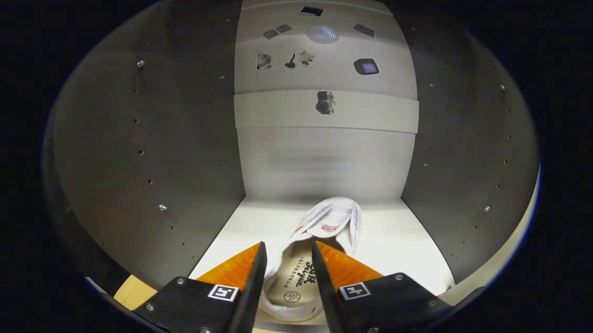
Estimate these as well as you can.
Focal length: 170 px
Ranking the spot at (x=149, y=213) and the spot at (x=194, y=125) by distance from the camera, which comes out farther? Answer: spot at (x=194, y=125)
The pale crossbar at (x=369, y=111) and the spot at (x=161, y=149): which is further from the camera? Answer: pale crossbar at (x=369, y=111)
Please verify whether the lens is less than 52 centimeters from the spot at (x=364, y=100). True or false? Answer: True
